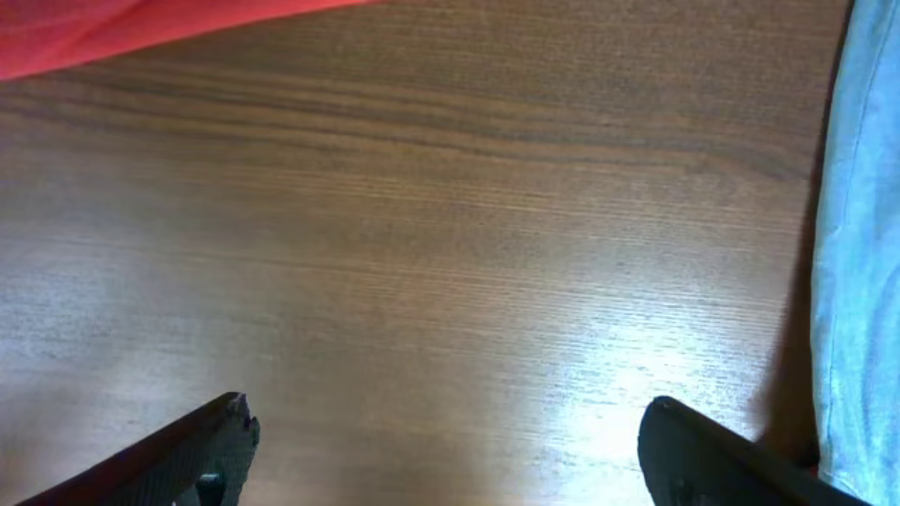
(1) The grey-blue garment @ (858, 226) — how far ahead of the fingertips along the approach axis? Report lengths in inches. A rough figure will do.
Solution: around 6 in
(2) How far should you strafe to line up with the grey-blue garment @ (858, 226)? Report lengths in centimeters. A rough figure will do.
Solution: right by 21 cm
